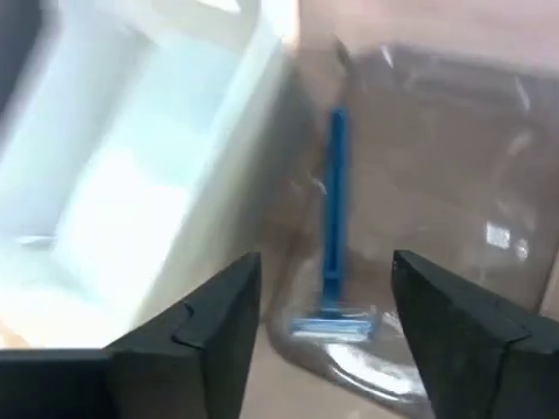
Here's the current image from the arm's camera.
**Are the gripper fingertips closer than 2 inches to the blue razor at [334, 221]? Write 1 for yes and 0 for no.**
0

